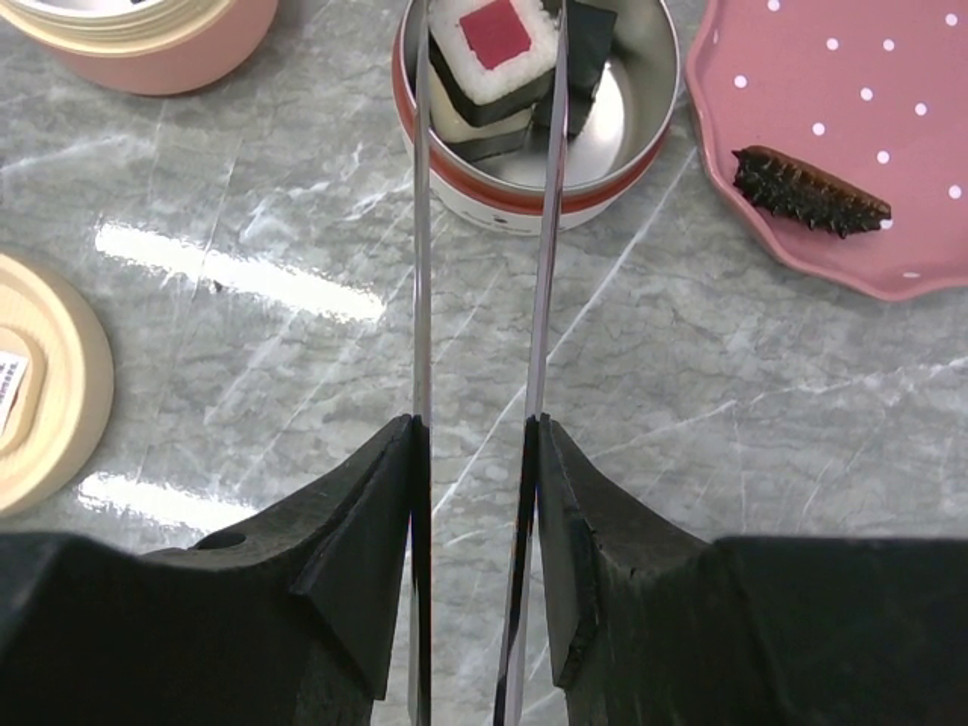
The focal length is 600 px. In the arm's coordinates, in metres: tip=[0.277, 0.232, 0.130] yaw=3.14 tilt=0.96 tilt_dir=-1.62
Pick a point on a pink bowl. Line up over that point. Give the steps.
Pink bowl: at (189, 64)
Spot straight below the gripper: (468, 421)
Error right in the picture: about -0.117 m
Error up in the picture: about 0.148 m
Picture right, in the arm's axes = (cos(yaw), sin(yaw)) = (cos(3.14), sin(3.14)) = (-1.000, 0.002)
Picture up, in the arm's axes = (-sin(yaw), cos(yaw)) = (-0.002, -1.000)
Move = error right * picture right + error up * picture up = -0.117 * (-1.000, 0.002) + 0.148 * (-0.002, -1.000) = (0.117, -0.148) m
Target = tip + move = (0.277, 0.232) + (0.117, -0.148) = (0.394, 0.084) m
Length of the move = sqrt(0.117^2 + (-0.148)^2) = 0.189 m
Lined up before the move (within 0.02 m)? 0.189 >= 0.02, so no
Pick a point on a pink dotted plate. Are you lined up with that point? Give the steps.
Pink dotted plate: at (852, 86)
Spot straight below the gripper: (468, 421)
Error right in the picture: about 0.188 m
Error up in the picture: about 0.163 m
Picture right, in the arm's axes = (cos(yaw), sin(yaw)) = (cos(3.14), sin(3.14)) = (-1.000, 0.002)
Picture up, in the arm's axes = (-sin(yaw), cos(yaw)) = (-0.002, -1.000)
Move = error right * picture right + error up * picture up = 0.188 * (-1.000, 0.002) + 0.163 * (-0.002, -1.000) = (-0.188, -0.163) m
Target = tip + move = (0.277, 0.232) + (-0.188, -0.163) = (0.089, 0.069) m
Length of the move = sqrt((-0.188)^2 + (-0.163)^2) = 0.249 m
Lined up (within 0.02 m)? 0.249 >= 0.02, so no
